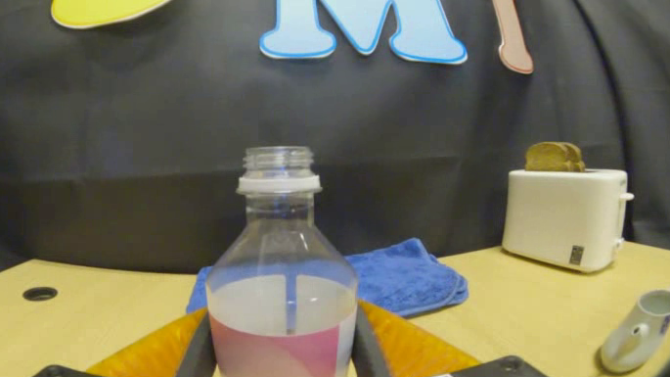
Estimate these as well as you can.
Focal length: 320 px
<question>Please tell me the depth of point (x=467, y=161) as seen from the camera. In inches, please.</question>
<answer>Around 21.2 in.</answer>
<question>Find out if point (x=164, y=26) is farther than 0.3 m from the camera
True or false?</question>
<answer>True.</answer>
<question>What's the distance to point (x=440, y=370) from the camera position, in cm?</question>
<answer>Around 8.5 cm.</answer>
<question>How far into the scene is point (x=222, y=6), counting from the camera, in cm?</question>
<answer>Around 39.0 cm.</answer>
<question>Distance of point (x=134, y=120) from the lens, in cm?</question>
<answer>Around 38.2 cm.</answer>
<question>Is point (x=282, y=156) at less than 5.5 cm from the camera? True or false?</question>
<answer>False.</answer>
